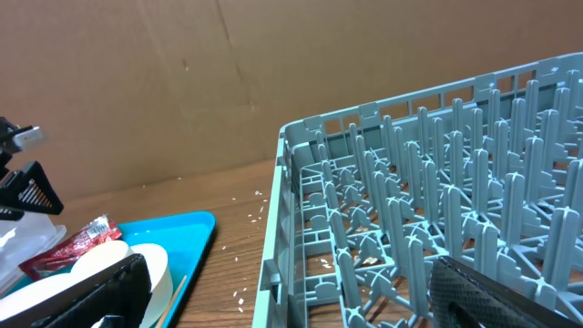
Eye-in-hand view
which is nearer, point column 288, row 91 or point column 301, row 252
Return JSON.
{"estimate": "point column 301, row 252"}

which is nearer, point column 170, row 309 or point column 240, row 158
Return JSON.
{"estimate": "point column 170, row 309"}

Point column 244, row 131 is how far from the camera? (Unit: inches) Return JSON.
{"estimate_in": 24.8}

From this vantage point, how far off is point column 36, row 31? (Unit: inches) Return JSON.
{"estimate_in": 22.5}

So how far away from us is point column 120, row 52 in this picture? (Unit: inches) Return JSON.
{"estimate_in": 22.7}

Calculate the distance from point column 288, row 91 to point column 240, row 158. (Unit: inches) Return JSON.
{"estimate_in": 7.3}

